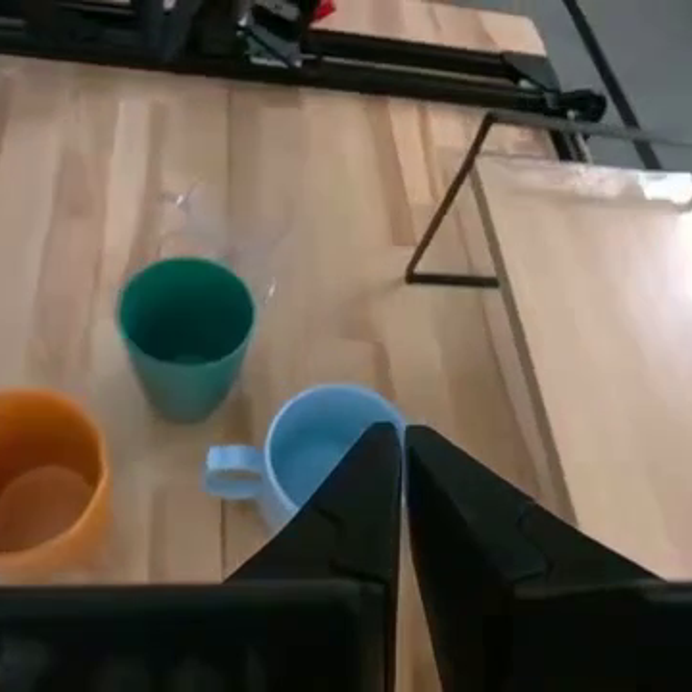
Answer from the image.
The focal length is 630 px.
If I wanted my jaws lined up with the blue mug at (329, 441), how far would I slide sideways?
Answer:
28 mm left
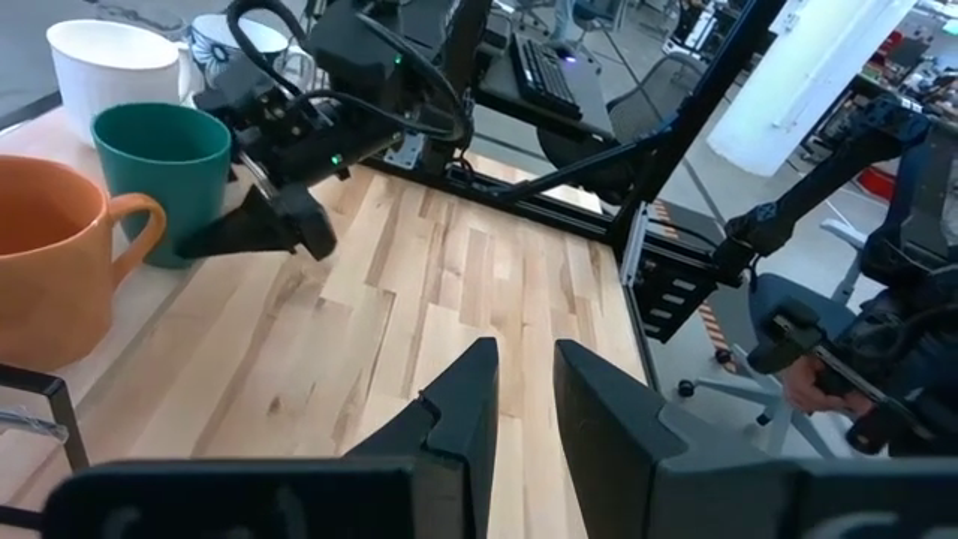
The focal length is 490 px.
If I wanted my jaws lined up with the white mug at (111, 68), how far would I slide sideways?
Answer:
302 mm left
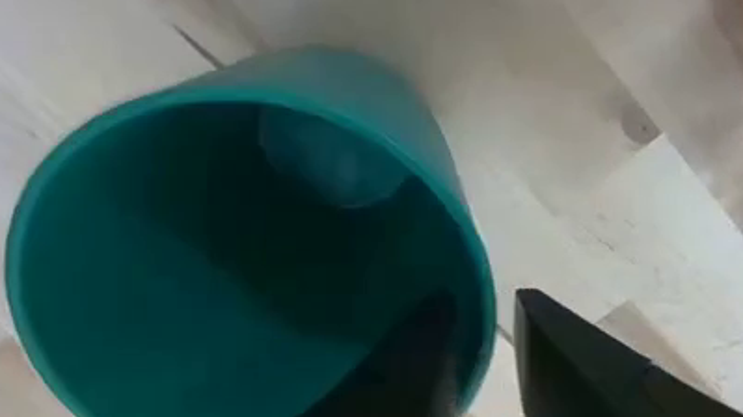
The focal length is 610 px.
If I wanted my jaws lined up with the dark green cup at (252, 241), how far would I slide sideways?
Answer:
63 mm left
